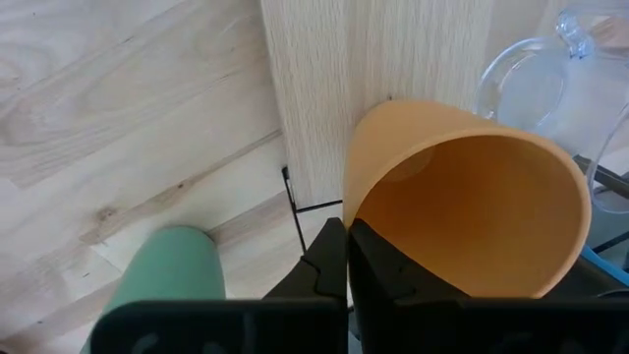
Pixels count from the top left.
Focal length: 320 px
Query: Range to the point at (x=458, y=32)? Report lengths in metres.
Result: Roughly 0.175 metres from the viewpoint.
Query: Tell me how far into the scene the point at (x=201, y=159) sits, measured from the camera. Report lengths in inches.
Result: It's 8.8 inches away.
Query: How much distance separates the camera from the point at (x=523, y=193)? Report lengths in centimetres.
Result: 12.4 centimetres, roughly.
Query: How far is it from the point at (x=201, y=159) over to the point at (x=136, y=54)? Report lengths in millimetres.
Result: Roughly 75 millimetres.
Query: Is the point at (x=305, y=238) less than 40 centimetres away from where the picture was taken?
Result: Yep.
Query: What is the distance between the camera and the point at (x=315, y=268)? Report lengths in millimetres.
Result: Maybe 70 millimetres.
